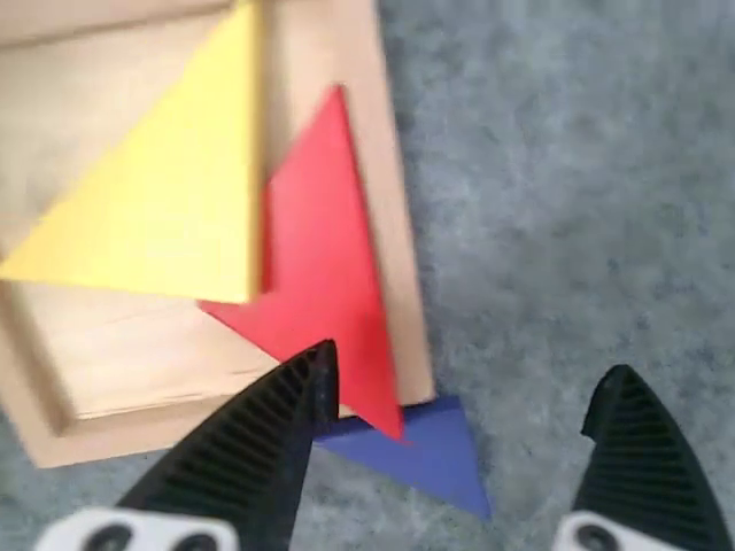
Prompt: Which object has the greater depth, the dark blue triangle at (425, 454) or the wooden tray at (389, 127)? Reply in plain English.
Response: The dark blue triangle sits farther back.

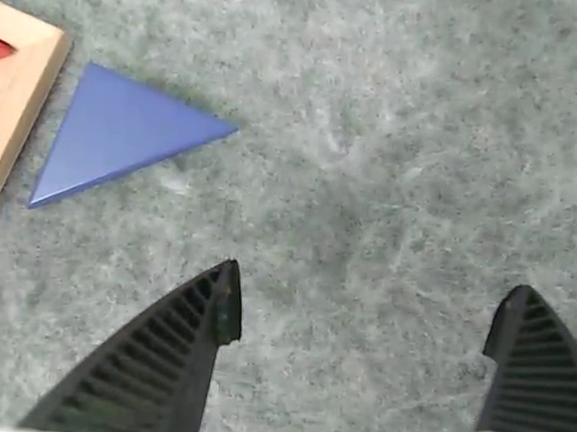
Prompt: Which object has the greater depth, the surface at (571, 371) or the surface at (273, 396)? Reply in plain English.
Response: The surface at (273, 396) sits farther back.

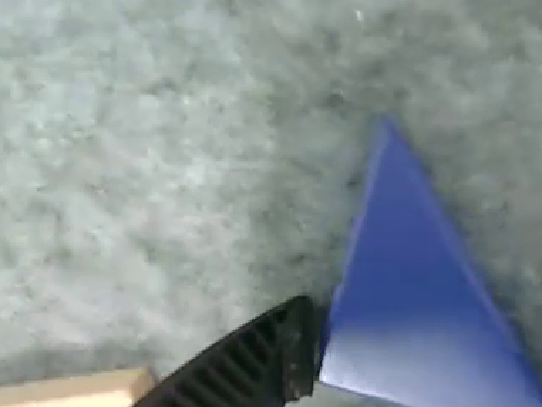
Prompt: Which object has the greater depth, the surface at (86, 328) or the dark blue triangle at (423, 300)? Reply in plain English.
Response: The surface at (86, 328) sits farther back.

